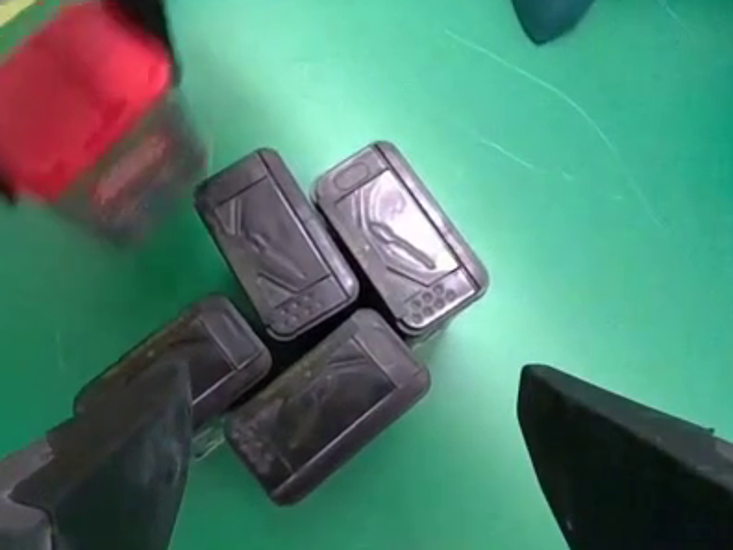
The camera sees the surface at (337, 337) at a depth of 7 inches.
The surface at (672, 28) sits 12 inches from the camera.
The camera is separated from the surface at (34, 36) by 8 inches.
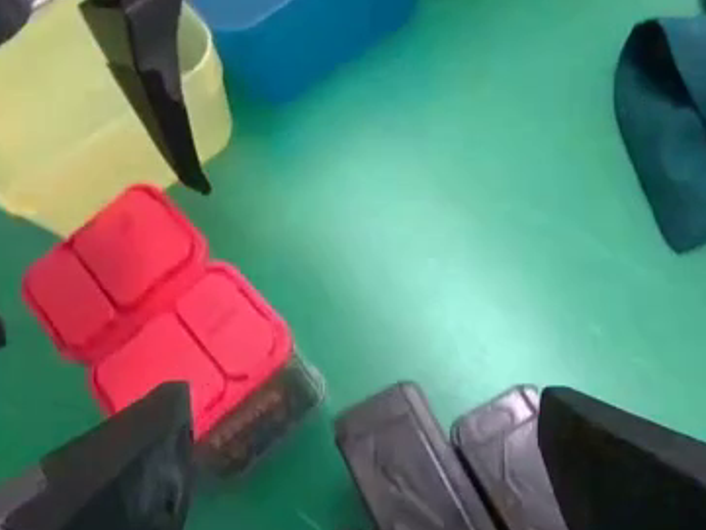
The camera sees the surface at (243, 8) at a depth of 15 inches.
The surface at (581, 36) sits 14 inches from the camera.
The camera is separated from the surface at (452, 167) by 13 inches.
